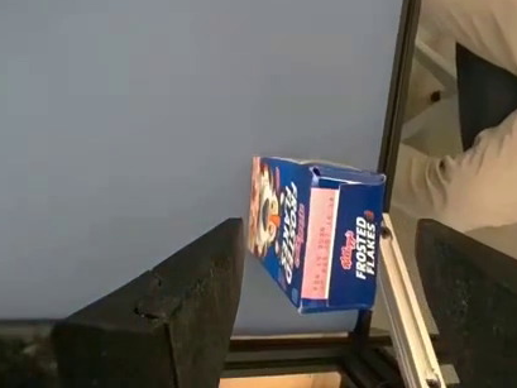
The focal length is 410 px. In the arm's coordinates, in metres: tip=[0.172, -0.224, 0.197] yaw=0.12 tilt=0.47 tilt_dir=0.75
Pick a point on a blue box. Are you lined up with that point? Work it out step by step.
Blue box: pixel (317, 199)
Going straight down, the gripper lands at: (203, 172)
Offset right in the image ≈ 0.033 m
Offset up in the image ≈ -0.004 m
Image right, in the arm's axes = (cos(yaw), sin(yaw)) = (cos(0.12), sin(0.12)) = (0.993, 0.120)
Image up, in the arm's axes = (-sin(yaw), cos(yaw)) = (-0.120, 0.993)
Move = offset right × image right + offset up × image up = 0.033 × (0.993, 0.120) + (-0.004) × (-0.120, 0.993) = (0.033, 0.000) m
Goal = tip + move = (0.172, -0.224) + (0.033, 0.000) = (0.205, -0.224) m
Length of the move = √(0.033² + 0.000²) = 0.033 m
Lined up (within 0.02 m)? 0.033 ≥ 0.02, so no
